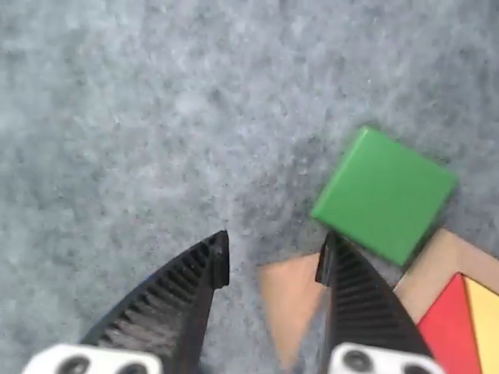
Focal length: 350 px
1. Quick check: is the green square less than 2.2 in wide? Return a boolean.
true
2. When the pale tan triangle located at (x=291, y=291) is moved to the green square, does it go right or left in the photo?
right
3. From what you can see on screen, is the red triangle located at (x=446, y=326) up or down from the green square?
down
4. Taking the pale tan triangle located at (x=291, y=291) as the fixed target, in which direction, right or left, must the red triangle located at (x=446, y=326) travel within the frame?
left
